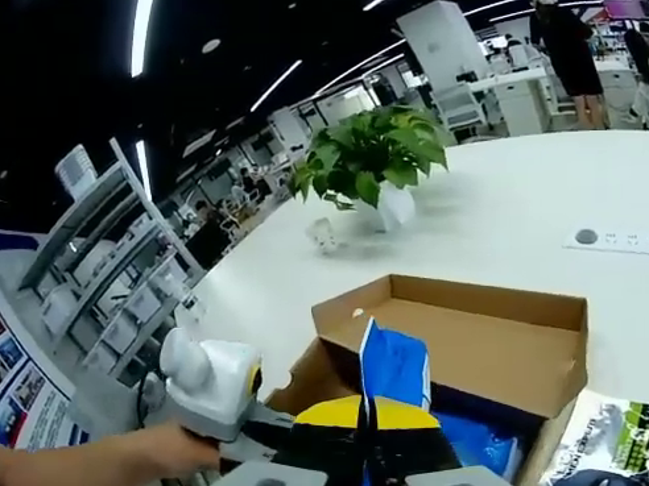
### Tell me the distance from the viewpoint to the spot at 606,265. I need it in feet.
0.8

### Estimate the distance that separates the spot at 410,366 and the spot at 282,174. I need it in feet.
18.8

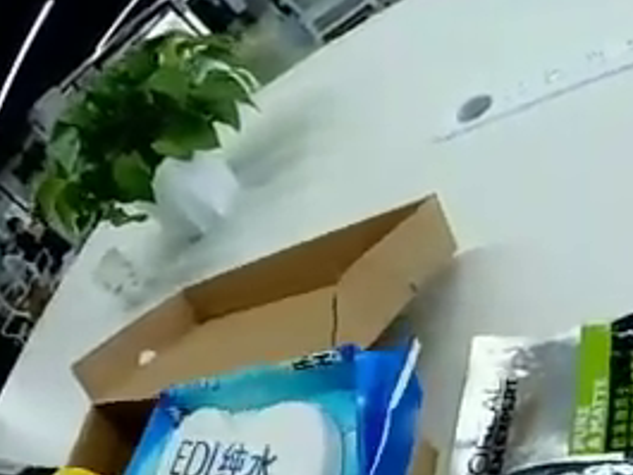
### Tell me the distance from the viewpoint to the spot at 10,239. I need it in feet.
18.3

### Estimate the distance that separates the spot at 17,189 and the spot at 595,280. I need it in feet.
22.7

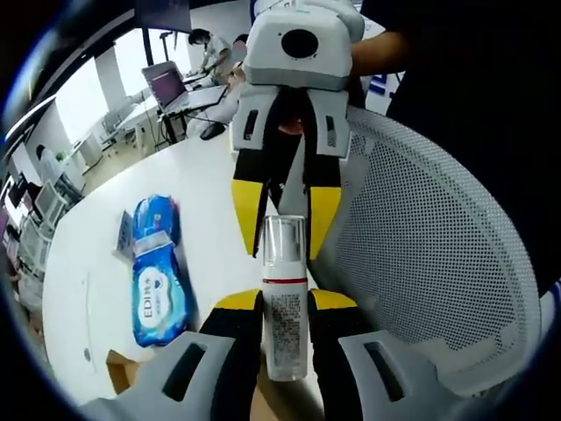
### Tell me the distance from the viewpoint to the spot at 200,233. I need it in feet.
1.1

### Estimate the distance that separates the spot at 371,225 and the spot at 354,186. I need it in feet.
0.2

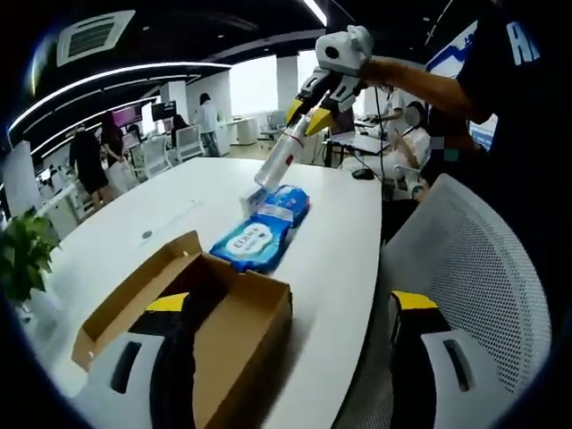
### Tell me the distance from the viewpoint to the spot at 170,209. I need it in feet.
1.9

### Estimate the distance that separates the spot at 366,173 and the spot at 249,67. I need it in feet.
18.8

